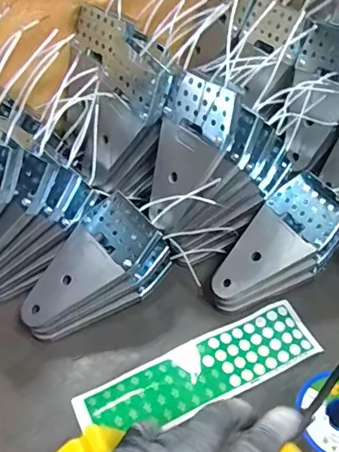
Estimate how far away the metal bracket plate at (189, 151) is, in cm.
41.2
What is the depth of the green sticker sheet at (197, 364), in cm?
43.3
